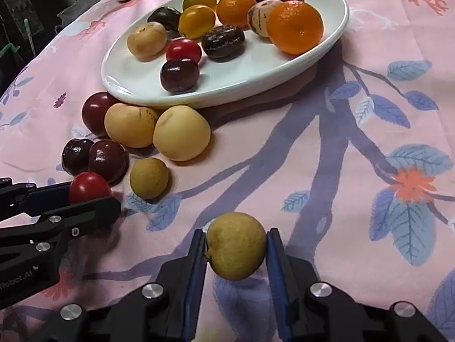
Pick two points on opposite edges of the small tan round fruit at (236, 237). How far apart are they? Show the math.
Real span ≈ 2.8 cm
Opposite edges: (236, 212), (236, 280)
Span in the image = 280 - 212 = 68 px
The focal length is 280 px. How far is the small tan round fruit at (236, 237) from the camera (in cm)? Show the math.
Distance from the camera = focal length · real span / span in the image = 280 · 2.8 / 68 = 11.5 cm
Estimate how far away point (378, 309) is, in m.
0.068
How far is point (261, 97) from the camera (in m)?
0.210
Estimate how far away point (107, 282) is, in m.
0.148
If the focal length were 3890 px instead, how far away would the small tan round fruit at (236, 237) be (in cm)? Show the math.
Distance from the camera = focal length · real span / span in the image = 3890 · 2.8 / 68 = 160.2 cm
